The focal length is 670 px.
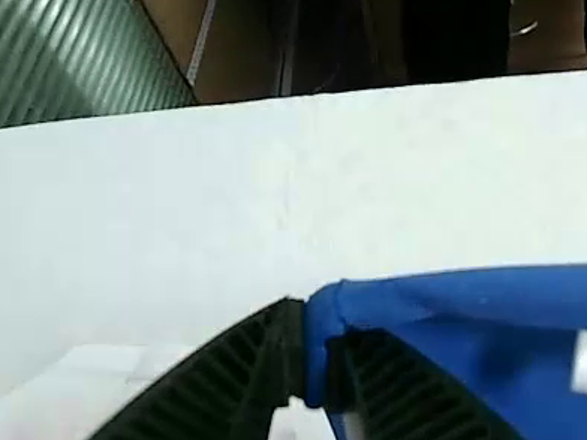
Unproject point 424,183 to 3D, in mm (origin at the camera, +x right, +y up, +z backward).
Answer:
(65, 18, -330)

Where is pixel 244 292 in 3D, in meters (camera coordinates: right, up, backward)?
(-0.023, -0.034, -0.320)

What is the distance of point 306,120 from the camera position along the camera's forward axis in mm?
371

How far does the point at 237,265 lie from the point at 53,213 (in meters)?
0.11

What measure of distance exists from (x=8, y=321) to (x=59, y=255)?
1.55 inches

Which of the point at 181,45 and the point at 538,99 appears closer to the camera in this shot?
the point at 538,99

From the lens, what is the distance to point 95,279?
34.4 centimetres

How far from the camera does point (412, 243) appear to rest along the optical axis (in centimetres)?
31.4

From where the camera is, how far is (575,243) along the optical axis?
0.29m

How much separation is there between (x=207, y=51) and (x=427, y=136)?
99.7 cm

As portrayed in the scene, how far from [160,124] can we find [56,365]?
0.495 ft

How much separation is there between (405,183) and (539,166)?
66 mm

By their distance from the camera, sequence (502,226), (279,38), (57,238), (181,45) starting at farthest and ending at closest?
(279,38)
(181,45)
(57,238)
(502,226)

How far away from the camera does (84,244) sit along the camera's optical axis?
35.8 centimetres

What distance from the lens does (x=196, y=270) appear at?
0.33 metres

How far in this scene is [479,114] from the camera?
0.35m

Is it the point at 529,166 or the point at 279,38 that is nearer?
the point at 529,166

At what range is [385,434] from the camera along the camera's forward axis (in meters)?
0.09

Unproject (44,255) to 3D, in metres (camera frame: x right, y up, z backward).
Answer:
(-0.128, -0.018, -0.360)

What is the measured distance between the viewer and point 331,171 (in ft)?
1.14

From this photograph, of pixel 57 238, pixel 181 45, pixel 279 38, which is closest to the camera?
pixel 57 238

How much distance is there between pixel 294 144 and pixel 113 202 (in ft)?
0.33

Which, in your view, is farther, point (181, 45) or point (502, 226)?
point (181, 45)
